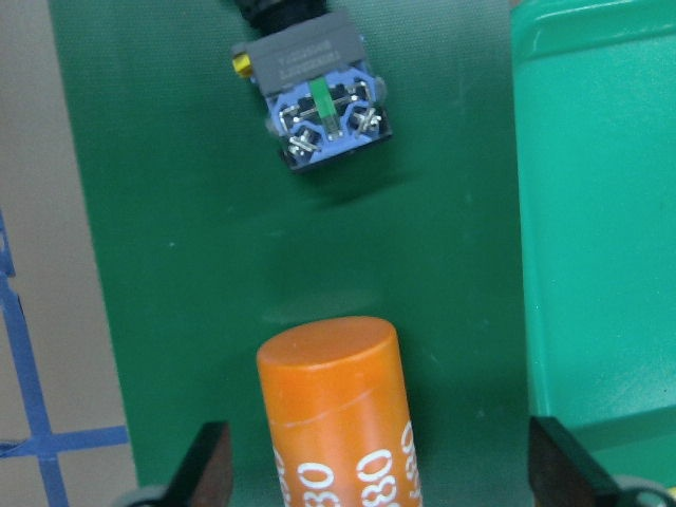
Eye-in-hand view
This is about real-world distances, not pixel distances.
The spot at (x=16, y=162) lies at a distance from the spot at (x=643, y=216) of about 30.7 cm.
From where the picture was taken, the spot at (x=357, y=289) is about 17.4 cm away.
Measured from the camera, the spot at (x=589, y=214) is 24.7 cm away.
